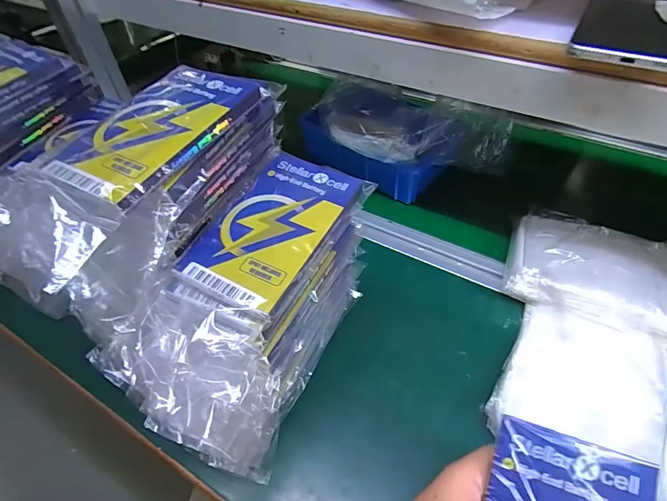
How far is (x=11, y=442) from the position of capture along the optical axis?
1.076 m

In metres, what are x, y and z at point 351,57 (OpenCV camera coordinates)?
(0.017, -0.183, 0.377)

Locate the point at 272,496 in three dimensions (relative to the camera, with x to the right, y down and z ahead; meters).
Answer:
(-0.047, 0.190, 0.307)

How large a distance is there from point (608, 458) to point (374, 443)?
6.32 inches

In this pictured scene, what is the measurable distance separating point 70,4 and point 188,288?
1.539 feet

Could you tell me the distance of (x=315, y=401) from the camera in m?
0.331

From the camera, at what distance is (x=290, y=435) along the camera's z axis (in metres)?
0.323

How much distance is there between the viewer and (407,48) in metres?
0.355

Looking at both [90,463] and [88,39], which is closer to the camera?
[88,39]

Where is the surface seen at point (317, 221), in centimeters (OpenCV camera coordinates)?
(-1.2, -2.0, 28.3)

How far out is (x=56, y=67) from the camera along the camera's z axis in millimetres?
399

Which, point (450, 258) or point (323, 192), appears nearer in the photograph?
point (323, 192)

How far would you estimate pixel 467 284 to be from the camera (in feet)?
1.432

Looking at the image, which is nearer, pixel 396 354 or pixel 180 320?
pixel 180 320

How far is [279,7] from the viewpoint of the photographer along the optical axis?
1.251 feet

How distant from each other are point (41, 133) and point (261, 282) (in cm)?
34.1

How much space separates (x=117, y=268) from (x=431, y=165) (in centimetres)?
35.8

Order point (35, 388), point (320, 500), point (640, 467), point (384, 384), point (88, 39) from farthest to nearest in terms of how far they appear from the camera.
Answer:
point (35, 388) → point (88, 39) → point (384, 384) → point (320, 500) → point (640, 467)

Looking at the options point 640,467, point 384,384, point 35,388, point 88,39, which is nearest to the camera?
point 640,467

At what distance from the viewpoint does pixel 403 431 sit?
0.325 m

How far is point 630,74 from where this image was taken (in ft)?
0.897

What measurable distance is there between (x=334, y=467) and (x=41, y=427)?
1.142m

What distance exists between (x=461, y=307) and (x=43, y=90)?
0.479 meters
